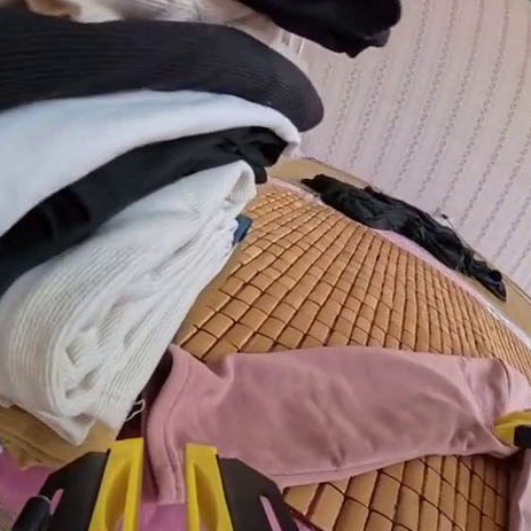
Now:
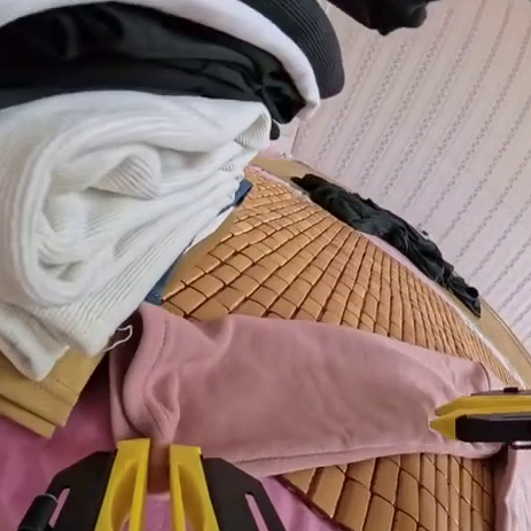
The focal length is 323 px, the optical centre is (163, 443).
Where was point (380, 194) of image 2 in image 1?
[394, 181]
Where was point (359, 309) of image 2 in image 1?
[369, 322]
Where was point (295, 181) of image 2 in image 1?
[306, 184]
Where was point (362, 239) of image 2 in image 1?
[377, 237]
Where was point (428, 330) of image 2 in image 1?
[444, 331]
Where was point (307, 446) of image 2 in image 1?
[305, 466]
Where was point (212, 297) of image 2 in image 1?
[222, 337]
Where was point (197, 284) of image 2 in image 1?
[208, 326]
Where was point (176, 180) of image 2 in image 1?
[166, 271]
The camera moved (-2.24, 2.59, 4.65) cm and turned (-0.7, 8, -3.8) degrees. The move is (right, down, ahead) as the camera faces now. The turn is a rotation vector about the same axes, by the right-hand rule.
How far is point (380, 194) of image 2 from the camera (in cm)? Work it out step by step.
Match in image 1: (394, 181)
Lens distortion: too large to triangulate
Depth ≈ 116.6 cm
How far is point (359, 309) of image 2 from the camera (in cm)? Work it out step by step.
Match in image 1: (369, 322)
Lens distortion: too large to triangulate
Depth ≈ 37.4 cm
